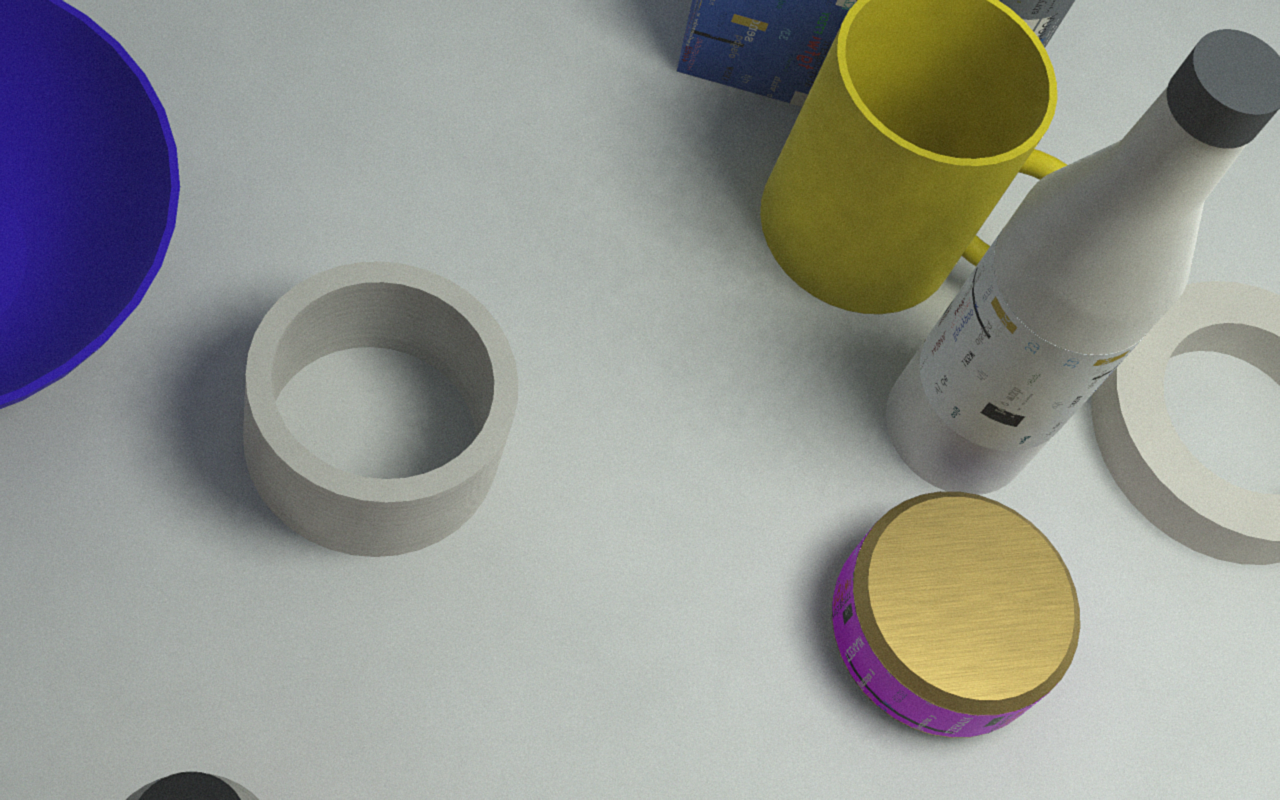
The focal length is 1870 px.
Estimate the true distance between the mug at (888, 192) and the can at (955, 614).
about 154 millimeters
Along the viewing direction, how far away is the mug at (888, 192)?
about 679 millimeters
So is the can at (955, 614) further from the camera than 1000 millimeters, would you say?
no
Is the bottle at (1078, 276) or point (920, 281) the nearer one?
the bottle at (1078, 276)
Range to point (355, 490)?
about 618 millimeters
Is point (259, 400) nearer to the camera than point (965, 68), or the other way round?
point (259, 400)
